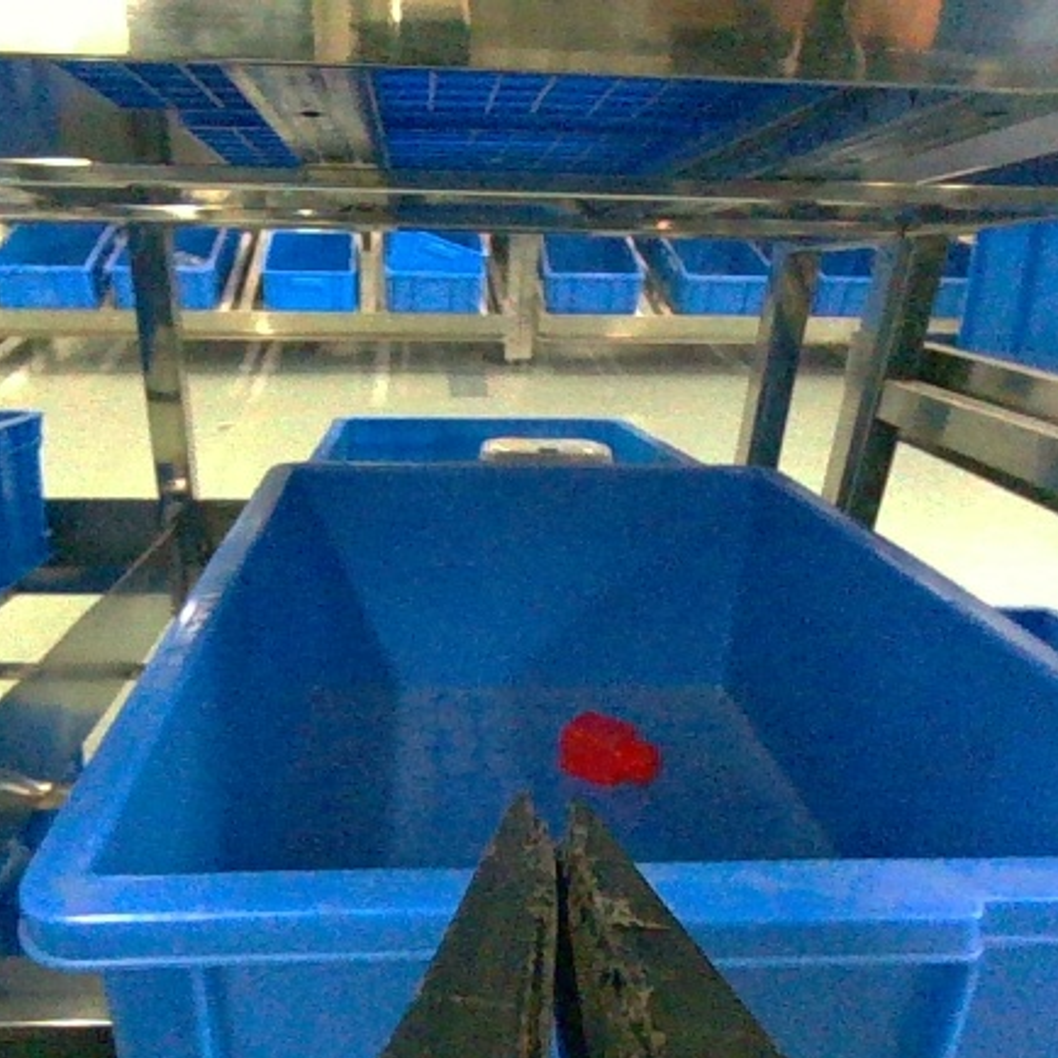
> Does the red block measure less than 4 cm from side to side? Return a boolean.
false
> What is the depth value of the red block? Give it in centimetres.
61 cm
